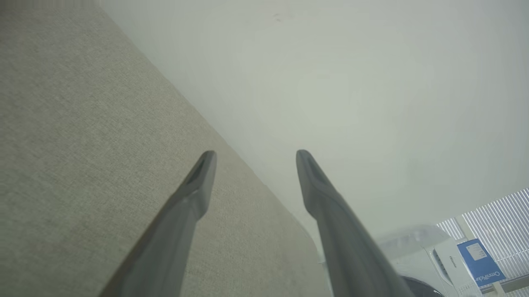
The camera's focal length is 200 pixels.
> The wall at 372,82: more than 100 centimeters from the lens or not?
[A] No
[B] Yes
[A] No
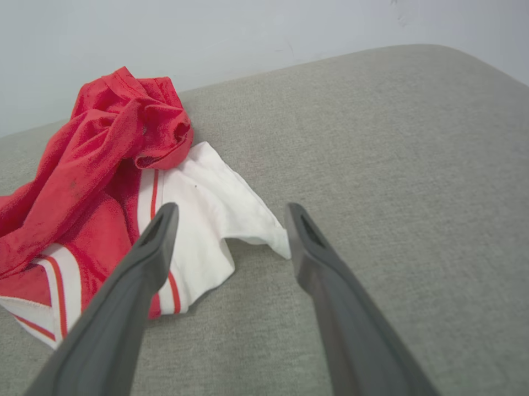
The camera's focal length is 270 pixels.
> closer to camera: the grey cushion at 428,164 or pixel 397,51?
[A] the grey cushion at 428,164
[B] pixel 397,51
[A] the grey cushion at 428,164
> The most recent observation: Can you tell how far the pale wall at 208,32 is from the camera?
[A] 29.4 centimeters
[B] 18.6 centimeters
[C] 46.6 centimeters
[C] 46.6 centimeters
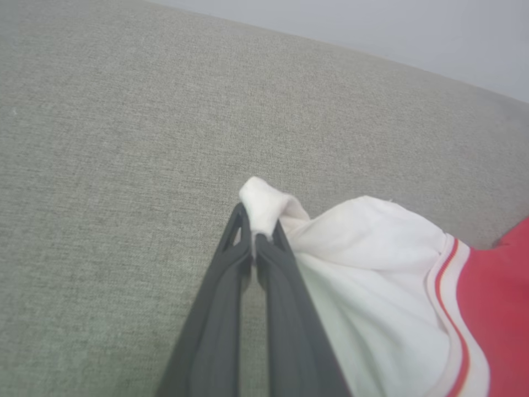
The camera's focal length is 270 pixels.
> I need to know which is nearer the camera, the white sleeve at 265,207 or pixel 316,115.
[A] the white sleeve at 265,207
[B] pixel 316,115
[A] the white sleeve at 265,207
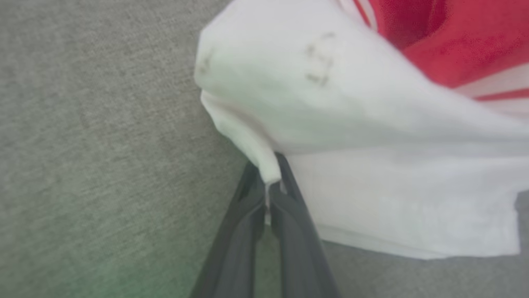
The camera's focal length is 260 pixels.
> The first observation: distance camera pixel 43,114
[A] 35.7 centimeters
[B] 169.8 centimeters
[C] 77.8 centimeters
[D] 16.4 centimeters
[D] 16.4 centimeters
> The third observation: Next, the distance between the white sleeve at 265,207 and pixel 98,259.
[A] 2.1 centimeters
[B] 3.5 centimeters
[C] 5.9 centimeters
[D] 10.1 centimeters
[D] 10.1 centimeters
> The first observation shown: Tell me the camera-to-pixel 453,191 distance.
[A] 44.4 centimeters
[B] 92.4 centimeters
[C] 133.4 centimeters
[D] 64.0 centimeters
[B] 92.4 centimeters
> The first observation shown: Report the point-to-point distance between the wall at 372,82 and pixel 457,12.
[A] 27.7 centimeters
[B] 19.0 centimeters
[A] 27.7 centimeters
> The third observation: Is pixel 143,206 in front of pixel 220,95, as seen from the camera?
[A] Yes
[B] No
[A] Yes
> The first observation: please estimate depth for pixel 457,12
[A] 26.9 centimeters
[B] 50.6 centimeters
[B] 50.6 centimeters
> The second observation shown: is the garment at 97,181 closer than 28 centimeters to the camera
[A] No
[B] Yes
[B] Yes
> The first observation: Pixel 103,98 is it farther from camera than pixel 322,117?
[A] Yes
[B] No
[B] No
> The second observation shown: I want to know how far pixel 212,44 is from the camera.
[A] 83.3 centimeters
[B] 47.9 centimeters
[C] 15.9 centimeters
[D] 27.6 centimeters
[B] 47.9 centimeters
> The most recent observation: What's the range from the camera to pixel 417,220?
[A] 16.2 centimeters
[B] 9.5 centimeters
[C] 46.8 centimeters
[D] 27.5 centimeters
[B] 9.5 centimeters
